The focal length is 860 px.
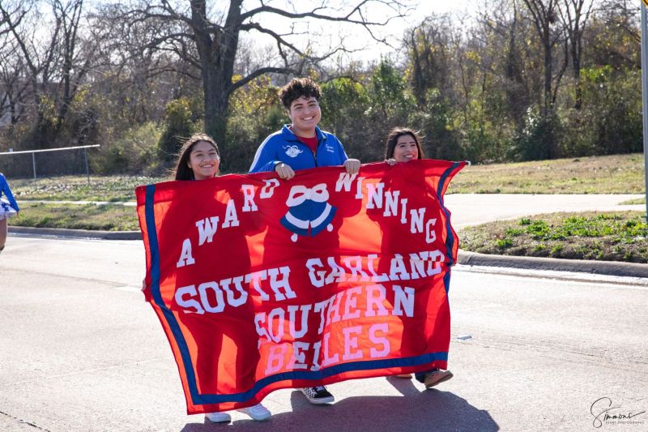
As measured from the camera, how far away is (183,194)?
202 inches

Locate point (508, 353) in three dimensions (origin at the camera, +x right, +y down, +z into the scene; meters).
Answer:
(1.36, 1.01, 6.34)

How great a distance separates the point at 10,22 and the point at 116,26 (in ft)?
87.0

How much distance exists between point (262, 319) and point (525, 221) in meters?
8.28

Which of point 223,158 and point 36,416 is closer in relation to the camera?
point 36,416

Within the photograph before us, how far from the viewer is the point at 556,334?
271 inches

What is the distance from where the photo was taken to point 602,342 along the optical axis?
21.4 ft

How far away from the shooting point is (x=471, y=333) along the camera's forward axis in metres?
7.13

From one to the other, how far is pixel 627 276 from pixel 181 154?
593 cm

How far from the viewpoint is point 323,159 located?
570 cm

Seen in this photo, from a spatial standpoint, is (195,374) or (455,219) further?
(455,219)

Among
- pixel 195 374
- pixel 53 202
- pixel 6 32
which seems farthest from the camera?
pixel 6 32

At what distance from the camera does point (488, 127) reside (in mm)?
36031

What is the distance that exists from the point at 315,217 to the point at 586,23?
3709 centimetres

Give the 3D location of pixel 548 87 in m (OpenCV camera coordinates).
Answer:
(9.57, -5.45, 36.66)

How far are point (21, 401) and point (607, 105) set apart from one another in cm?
2941

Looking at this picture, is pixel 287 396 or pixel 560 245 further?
pixel 560 245

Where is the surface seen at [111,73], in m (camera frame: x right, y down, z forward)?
(-8.06, -5.41, 32.66)

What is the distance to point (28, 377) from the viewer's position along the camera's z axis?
6.27 meters

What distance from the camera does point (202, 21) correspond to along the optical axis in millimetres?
34406

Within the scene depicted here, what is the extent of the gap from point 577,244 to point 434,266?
218 inches

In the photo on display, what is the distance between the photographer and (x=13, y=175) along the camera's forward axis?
40625 mm

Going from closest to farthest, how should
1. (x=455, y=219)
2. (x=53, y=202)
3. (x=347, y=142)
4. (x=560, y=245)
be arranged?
1. (x=560, y=245)
2. (x=455, y=219)
3. (x=53, y=202)
4. (x=347, y=142)
